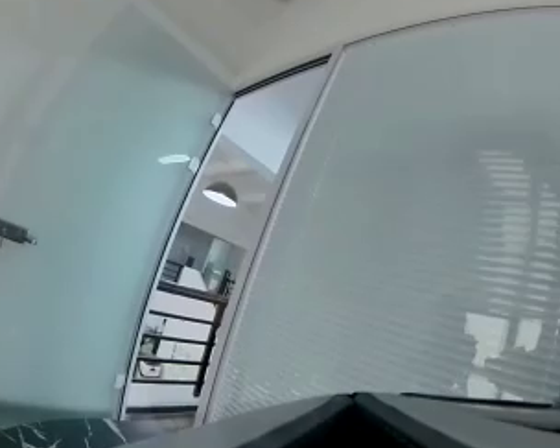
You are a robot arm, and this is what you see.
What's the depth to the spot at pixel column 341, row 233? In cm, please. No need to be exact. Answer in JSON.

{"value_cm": 77}

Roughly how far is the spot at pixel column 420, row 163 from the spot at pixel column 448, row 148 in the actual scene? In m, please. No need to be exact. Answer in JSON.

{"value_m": 0.08}

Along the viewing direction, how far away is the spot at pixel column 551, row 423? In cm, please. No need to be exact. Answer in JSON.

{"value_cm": 6}

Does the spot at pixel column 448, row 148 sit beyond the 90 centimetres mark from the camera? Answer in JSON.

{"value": false}

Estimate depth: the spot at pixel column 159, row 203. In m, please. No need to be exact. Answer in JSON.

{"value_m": 1.62}

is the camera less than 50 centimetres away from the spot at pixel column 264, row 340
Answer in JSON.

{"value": false}

